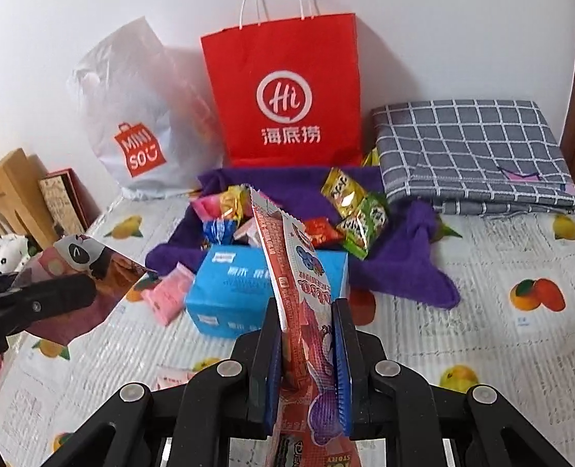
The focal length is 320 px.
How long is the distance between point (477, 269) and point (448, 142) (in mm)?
231

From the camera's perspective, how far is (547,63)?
0.379 meters

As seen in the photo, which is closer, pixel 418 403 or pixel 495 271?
pixel 418 403

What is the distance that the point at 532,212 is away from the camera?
379 mm

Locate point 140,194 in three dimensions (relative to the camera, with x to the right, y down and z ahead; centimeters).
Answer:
(-28.9, -7.5, 57.4)

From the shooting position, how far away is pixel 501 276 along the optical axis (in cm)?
31.7

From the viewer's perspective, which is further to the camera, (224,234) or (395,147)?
(395,147)

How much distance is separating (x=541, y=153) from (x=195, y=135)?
60.1 cm

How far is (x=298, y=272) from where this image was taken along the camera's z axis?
0.364ft

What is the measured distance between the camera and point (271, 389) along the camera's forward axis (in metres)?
0.076

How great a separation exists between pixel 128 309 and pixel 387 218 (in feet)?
1.174

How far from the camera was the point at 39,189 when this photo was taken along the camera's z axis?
29.99 inches

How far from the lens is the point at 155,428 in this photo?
64 mm

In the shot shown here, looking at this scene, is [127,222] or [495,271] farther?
[127,222]

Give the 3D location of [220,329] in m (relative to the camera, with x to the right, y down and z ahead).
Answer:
(-0.070, 0.099, 0.313)

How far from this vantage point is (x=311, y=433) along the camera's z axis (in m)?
0.084

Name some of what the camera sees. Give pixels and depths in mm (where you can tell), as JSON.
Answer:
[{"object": "folded grey checked cloth", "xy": [472, 154], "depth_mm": 434}, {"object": "light-blue cardboard box", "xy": [245, 288], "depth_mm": 299}, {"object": "wooden rack", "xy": [2, 195]}]

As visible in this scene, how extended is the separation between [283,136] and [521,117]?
17.12 inches
